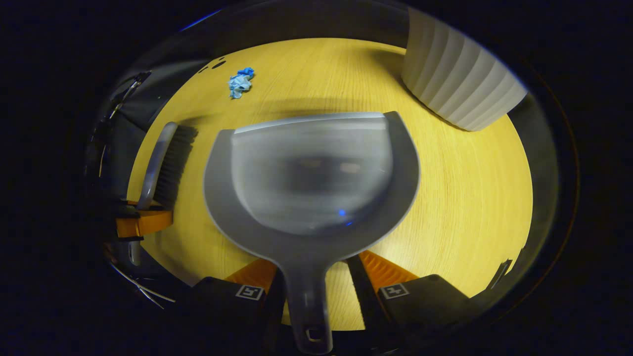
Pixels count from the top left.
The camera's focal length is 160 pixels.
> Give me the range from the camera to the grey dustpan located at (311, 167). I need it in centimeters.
About 13.7 centimeters.
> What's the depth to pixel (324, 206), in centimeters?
About 12.9 centimeters.
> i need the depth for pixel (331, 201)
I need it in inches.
About 5.1 inches.
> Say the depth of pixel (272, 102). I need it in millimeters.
About 172 millimeters.
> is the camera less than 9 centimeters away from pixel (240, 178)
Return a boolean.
False
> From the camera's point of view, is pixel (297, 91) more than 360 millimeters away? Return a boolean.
False
